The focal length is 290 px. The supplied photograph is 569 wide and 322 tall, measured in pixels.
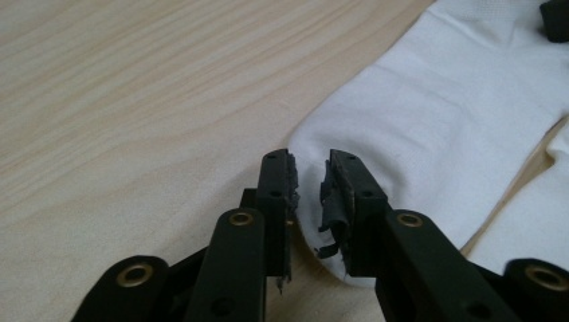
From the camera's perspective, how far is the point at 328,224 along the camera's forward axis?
79 mm

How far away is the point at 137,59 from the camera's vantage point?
0.444 feet

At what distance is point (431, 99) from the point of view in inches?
5.15

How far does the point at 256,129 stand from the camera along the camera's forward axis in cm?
12.5

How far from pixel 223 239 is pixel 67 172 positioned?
0.085 meters

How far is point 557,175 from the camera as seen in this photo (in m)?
0.122

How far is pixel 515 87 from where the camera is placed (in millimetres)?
138

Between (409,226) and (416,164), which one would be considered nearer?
(409,226)

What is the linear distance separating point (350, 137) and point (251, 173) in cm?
4.1

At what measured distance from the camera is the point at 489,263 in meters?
0.096

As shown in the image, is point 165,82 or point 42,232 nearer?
point 42,232

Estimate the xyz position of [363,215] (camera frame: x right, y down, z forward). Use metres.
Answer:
(0.020, 0.014, 0.073)

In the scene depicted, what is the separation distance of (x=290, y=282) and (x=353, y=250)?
0.033m

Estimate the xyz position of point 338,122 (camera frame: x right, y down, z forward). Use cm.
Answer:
(2.1, -1.5, 11.3)

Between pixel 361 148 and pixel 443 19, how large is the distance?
110 mm

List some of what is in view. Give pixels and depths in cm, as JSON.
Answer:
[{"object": "sock", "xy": [436, 114], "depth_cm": 12.5}]

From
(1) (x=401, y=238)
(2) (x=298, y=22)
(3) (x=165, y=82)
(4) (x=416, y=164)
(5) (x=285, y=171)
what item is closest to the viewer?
(1) (x=401, y=238)

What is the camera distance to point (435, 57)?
14.7 cm
